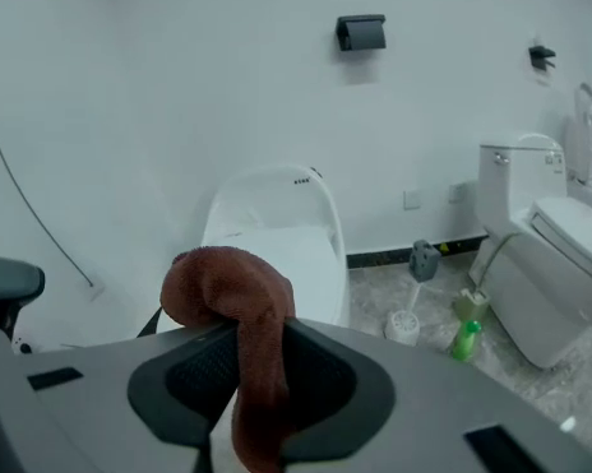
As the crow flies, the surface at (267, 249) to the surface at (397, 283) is 73.3 centimeters.
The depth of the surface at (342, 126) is 72.1 centimeters.
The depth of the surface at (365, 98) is 65.8 centimeters.
